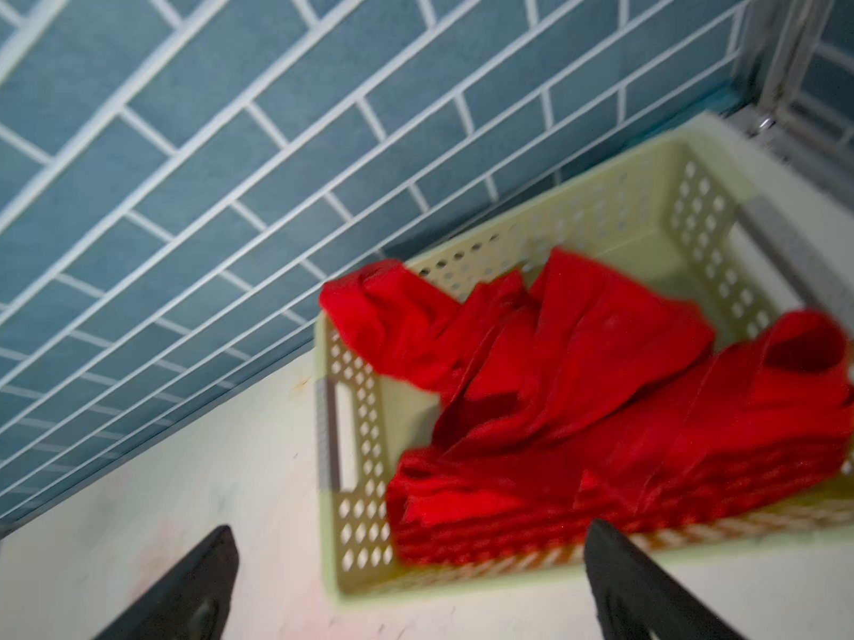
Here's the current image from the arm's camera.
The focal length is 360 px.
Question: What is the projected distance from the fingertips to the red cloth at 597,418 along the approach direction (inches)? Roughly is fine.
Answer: 4

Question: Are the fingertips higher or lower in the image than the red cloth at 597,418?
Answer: lower

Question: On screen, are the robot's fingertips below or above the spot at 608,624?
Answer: above

